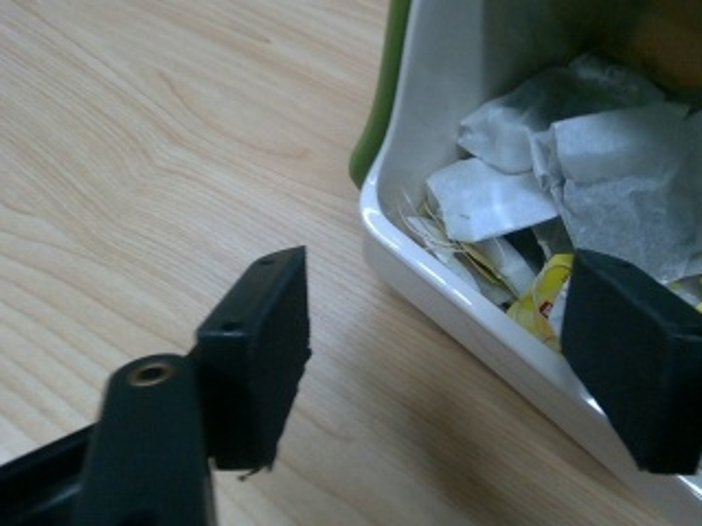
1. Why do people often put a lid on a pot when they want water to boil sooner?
The lid traps heat and steam, so the water warms up faster.
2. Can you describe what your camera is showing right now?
I see my two black gripper fingers over a light wood-grain surface, with one reaching over the edge of a white container that has a green part on its outside and holds crumpled white papery pieces, thin strings and something yellow.
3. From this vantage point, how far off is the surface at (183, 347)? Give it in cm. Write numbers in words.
seventeen centimetres
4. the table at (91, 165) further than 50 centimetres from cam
no
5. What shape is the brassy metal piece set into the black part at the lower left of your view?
A small round ring
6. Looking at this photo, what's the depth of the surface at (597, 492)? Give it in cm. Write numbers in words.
fifteen centimetres
